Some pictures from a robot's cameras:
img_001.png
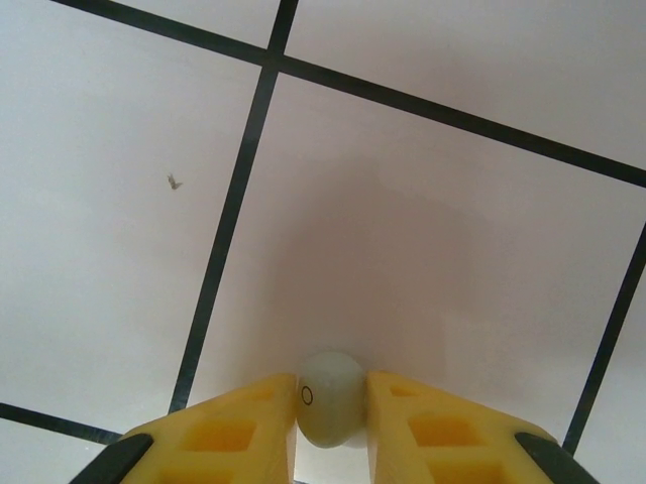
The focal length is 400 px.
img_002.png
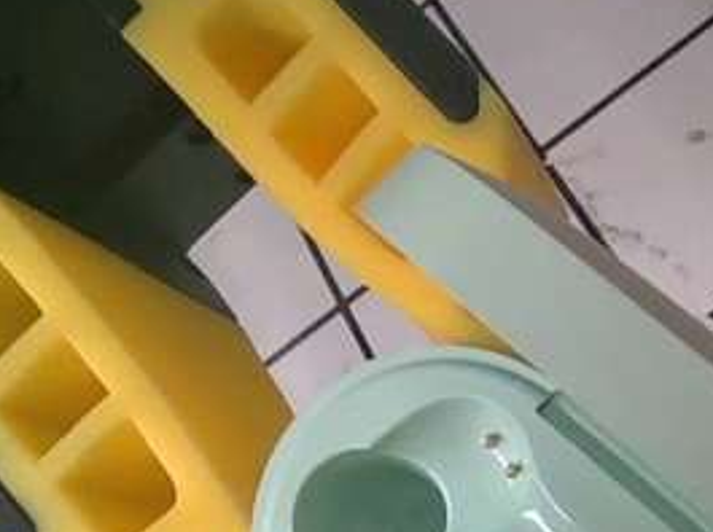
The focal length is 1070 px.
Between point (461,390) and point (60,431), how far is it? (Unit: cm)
Point (60,431) and point (461,390) sit about 4.6 centimeters from each other.
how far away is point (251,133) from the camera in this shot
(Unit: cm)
The camera is separated from point (251,133) by 11.8 centimeters.
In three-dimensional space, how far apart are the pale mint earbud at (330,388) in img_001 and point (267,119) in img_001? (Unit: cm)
As the crow flies, the pale mint earbud at (330,388) in img_001 to point (267,119) in img_001 is 6.3 centimeters.
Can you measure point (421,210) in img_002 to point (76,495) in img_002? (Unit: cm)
The straight-line distance between point (421,210) in img_002 and point (76,495) in img_002 is 5.6 centimeters.
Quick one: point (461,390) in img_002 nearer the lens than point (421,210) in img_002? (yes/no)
No
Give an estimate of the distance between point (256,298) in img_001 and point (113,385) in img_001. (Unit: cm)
distance from point (256,298) in img_001 to point (113,385) in img_001 is roughly 4.2 centimeters
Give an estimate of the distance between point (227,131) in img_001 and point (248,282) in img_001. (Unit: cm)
The direct distance between point (227,131) in img_001 and point (248,282) in img_001 works out to 3.6 centimeters.
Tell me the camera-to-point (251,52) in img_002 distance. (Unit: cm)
Point (251,52) in img_002 appears at a camera distance of 12.5 centimeters.
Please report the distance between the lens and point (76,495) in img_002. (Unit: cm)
Point (76,495) in img_002 lies at roughly 12.0 centimeters from the camera.
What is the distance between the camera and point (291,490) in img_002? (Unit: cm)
Point (291,490) in img_002 lies at roughly 11.1 centimeters from the camera.
